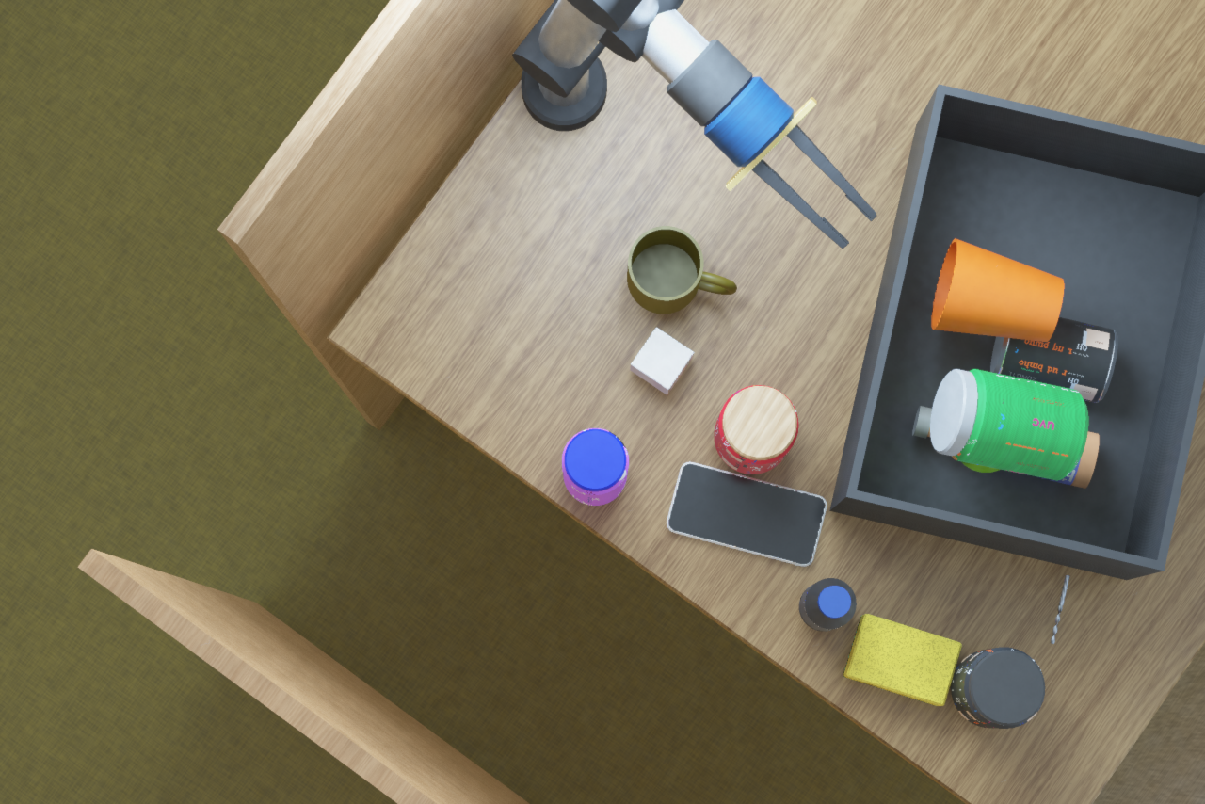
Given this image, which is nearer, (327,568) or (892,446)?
(892,446)

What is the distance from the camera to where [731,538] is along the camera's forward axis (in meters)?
2.56

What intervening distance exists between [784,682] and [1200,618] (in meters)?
0.94

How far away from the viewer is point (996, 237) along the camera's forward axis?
2604mm

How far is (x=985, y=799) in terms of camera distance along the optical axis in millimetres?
2541

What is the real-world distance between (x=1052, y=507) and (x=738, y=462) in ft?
1.07

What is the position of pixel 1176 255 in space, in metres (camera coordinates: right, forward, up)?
(0.573, 2.603, 0.146)

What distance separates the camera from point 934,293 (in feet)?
8.52

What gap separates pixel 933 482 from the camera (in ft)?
8.45

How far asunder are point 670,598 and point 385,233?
3.207 ft

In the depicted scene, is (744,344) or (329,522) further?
(329,522)

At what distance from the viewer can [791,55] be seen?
2.63 meters

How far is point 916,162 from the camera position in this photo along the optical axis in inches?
98.38

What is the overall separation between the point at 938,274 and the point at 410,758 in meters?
0.72

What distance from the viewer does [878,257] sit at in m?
2.60

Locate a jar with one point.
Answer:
[595,466]

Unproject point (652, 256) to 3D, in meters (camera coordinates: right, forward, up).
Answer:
(0.050, 2.600, 0.145)

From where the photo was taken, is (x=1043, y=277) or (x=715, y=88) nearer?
(x=715, y=88)
